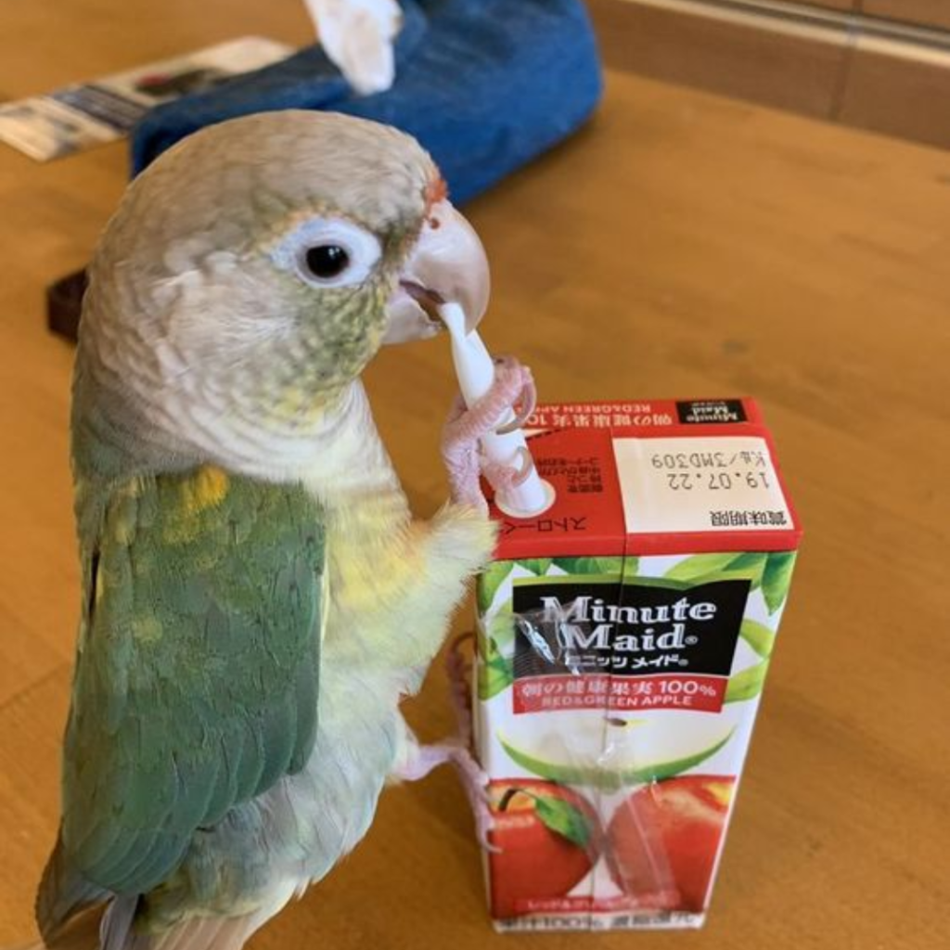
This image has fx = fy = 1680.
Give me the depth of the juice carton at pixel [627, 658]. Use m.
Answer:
0.307 metres
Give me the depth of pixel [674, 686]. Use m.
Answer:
0.310 metres
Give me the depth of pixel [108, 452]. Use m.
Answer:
0.289 metres
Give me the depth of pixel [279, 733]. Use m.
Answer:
0.300 metres
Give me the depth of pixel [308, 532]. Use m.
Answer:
0.293 metres
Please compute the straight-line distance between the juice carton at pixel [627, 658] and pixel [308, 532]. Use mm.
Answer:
63 millimetres
